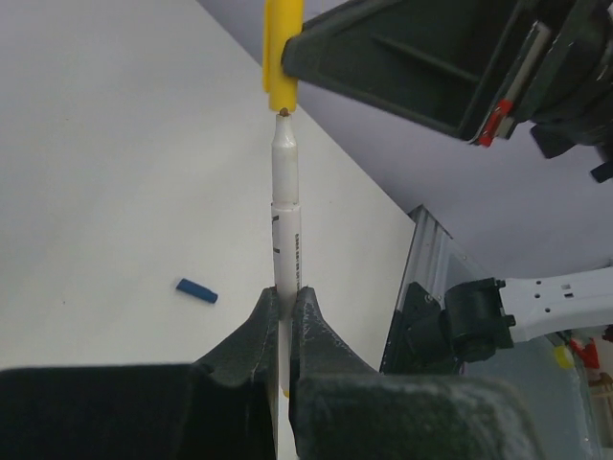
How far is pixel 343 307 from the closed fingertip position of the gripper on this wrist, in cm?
35.9

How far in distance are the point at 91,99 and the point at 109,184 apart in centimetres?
10.7

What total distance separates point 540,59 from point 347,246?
42.2cm

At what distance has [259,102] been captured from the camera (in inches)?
22.83

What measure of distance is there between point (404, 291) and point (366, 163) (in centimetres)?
26.5

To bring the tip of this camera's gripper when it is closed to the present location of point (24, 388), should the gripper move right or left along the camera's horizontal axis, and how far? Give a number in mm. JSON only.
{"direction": "left", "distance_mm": 18}

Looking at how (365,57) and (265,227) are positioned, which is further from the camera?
(265,227)

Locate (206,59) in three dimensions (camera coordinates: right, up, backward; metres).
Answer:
(-0.155, 0.256, -0.546)

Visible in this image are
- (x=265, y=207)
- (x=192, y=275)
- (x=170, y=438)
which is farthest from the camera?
(x=265, y=207)

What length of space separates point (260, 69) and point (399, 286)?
0.43 metres

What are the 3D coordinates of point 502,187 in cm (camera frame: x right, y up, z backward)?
(34.1, 8.2, -66.1)

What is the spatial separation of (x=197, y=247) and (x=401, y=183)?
45.3 cm

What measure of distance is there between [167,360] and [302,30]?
0.969 feet

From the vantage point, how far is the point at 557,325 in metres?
0.41

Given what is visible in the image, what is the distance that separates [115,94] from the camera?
42.0 centimetres

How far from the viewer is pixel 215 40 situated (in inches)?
22.83

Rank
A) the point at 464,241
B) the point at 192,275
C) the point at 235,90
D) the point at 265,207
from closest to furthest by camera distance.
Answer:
the point at 192,275 < the point at 265,207 < the point at 235,90 < the point at 464,241

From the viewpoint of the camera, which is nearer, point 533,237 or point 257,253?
point 257,253

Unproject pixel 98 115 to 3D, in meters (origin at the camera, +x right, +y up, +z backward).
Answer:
(-0.228, 0.126, -0.394)

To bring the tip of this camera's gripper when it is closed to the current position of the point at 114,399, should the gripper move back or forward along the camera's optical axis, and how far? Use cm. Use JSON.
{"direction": "back", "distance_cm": 11.6}

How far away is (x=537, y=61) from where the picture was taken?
147mm

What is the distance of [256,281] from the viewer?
1.403 feet

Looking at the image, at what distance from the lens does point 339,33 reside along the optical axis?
0.14 meters

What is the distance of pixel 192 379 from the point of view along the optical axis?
3.5 cm

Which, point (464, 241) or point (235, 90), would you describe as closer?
point (235, 90)

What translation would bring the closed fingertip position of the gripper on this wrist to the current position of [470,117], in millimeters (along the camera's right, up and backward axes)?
(75, 74, -8)

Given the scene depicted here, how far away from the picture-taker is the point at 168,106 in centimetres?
46.1
